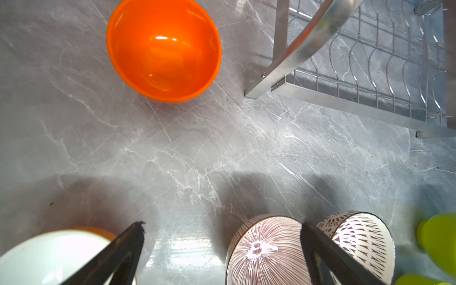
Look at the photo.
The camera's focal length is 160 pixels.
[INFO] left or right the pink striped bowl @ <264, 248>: right
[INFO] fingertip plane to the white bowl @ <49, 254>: 2.5 cm
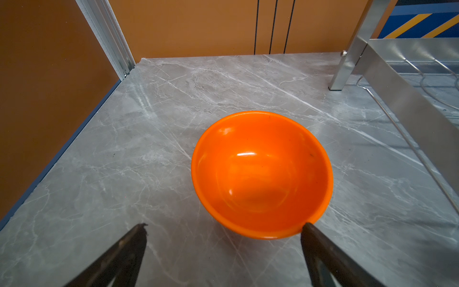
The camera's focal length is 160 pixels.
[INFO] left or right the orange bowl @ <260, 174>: right
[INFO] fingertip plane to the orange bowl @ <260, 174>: 6.8 cm
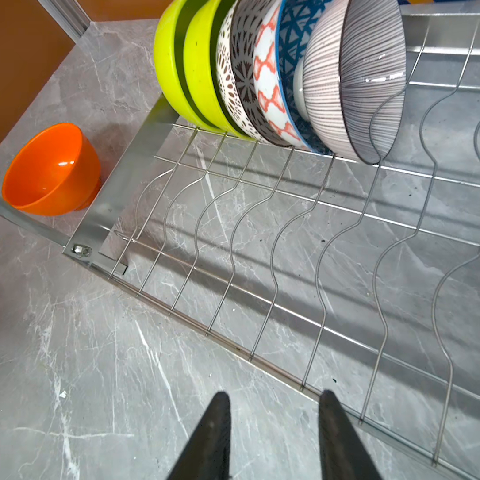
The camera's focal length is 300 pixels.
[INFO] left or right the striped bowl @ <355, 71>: right
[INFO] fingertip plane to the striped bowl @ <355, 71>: 22.4 cm
